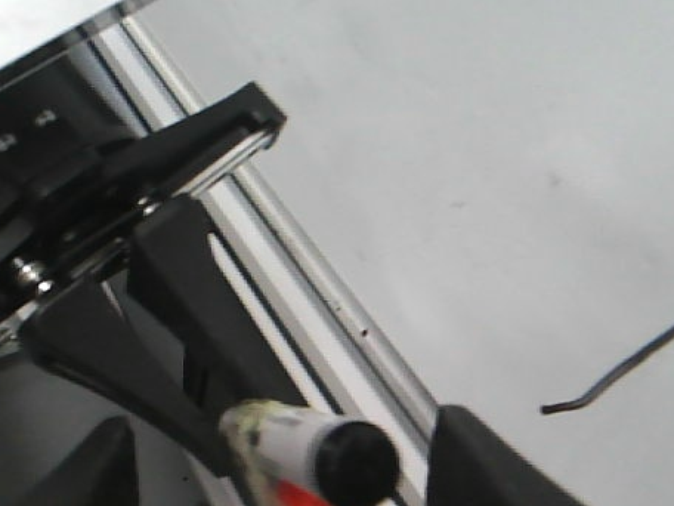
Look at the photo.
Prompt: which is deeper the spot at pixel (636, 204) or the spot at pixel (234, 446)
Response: spot at pixel (636, 204)

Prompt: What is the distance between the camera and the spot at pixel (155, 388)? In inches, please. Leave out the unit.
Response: 7.5

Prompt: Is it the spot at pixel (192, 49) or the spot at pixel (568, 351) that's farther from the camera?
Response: spot at pixel (192, 49)

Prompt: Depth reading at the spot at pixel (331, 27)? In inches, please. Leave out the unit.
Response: 12.0

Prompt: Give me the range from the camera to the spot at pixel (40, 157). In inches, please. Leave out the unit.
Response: 7.3

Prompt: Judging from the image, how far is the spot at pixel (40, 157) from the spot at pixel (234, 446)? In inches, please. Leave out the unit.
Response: 3.5

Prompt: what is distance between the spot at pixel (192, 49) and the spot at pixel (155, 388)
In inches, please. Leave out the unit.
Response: 11.5

